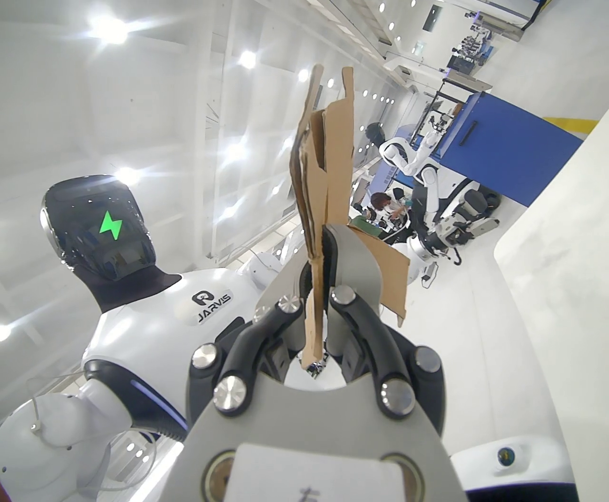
**distance camera the spot at pixel x=398, y=23
A: 2.90 m
B: 5.92 m
C: 24.70 m
D: 12.09 m**
B

**Less than 0.6 m between the lens and the spot at pixel x=512, y=196?
A: No
B: Yes**
A

**How far away does the spot at pixel x=307, y=150 sit from the point where this was shot?
A: 0.05 m
B: 0.10 m
C: 0.18 m**
B

